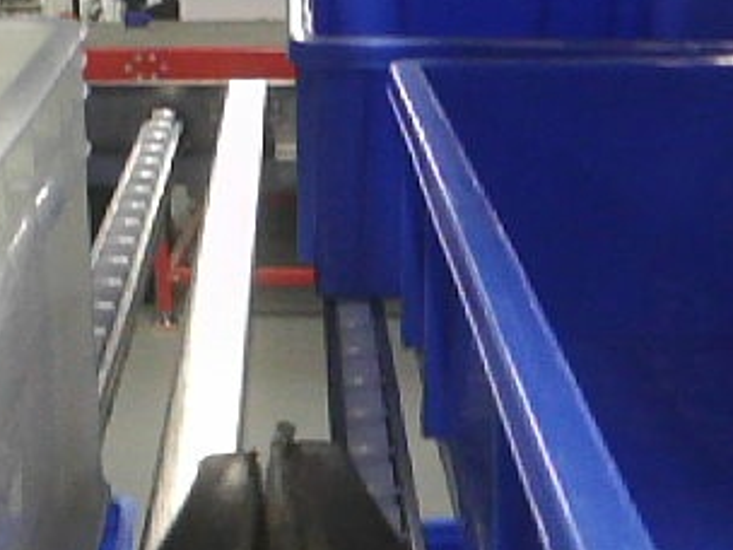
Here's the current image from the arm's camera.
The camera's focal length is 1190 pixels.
- Need the closer of pixel x=644, y=281 and pixel x=538, y=322 to the camera.
- Pixel x=538, y=322
- Which of pixel x=66, y=37 and the pale rail located at x=218, y=281 is at the greater distance from the camera?
- The pale rail located at x=218, y=281
- Depth check: is pixel x=203, y=124 in front of pixel x=396, y=22 from the camera's point of view?
- No
- Distance of pixel x=34, y=322 from the lens? Use metres.
- 0.396 m
- How far is pixel x=203, y=124 away from pixel x=396, y=22? Use metres.
- 0.308 m
